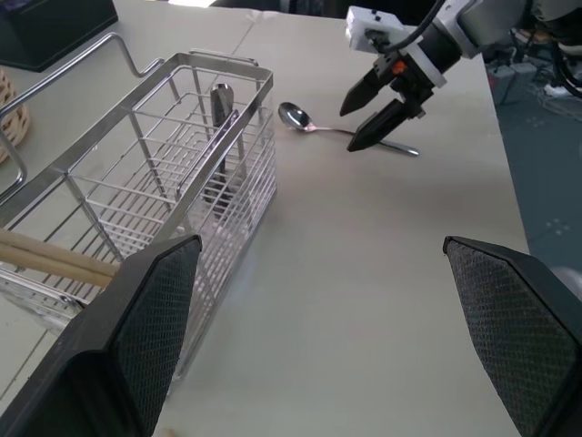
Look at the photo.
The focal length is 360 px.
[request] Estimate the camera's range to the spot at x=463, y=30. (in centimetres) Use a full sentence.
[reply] The distance from the camera to the spot at x=463, y=30 is 31.7 cm.
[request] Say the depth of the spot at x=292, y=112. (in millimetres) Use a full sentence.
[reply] The camera sees the spot at x=292, y=112 at a depth of 416 mm.
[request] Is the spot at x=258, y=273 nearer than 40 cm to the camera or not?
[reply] Yes
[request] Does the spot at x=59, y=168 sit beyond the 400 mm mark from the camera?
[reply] No
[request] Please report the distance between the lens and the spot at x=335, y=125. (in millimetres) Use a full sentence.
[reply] The depth of the spot at x=335, y=125 is 436 mm.
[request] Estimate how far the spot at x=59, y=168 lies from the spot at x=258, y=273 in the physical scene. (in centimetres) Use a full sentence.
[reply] The distance of the spot at x=258, y=273 from the spot at x=59, y=168 is about 16.6 cm.
